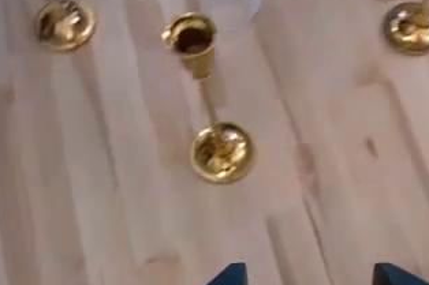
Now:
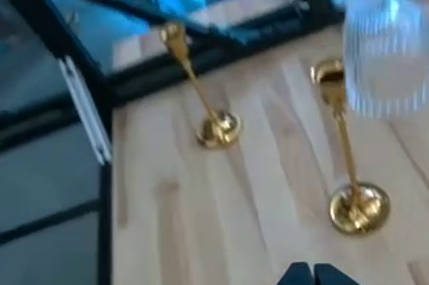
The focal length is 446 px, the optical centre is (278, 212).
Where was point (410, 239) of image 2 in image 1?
[271, 192]
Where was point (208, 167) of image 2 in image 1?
[50, 70]
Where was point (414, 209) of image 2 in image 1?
[279, 159]
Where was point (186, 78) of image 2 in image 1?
out of view
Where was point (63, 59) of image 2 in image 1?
out of view
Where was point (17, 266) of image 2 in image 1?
out of view
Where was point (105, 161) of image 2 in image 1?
out of view
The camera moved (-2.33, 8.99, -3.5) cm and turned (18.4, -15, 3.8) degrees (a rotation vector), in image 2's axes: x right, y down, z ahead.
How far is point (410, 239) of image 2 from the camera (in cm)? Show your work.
Match in image 1: (271, 192)
Lens distortion: small
With the camera's turn undone = (271, 192) rotated by (-18.4, 15, -3.8) degrees = (397, 337)
Shift in y = 337 − 239 = 98 px
Pixels from centre = 337 − 212 = 125 px
Depth = (focal length × move down − pixels from centre × move ahead) / shift = (446 × 8.99 − 125 × (-3.5)) / 98 = (4009.54 − (-437.5)) / 98 = 4447.04 / 98 = 45.4 cm
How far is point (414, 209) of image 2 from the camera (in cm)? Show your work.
Match in image 1: (279, 159)
Lens distortion: small
With the camera's turn undone = (279, 159) rotated by (-18.4, 15, -3.8) degrees = (402, 301)
Shift in y = 301 − 209 = 92 px
Pixels from centre = 301 − 212 = 89 px
Depth = (focal length × move down − pixels from centre × move ahead) / shift = (446 × 8.99 − 89 × (-3.5)) / 92 = (4009.54 − (-311.5)) / 92 = 4321.04 / 92 = 47.0 cm
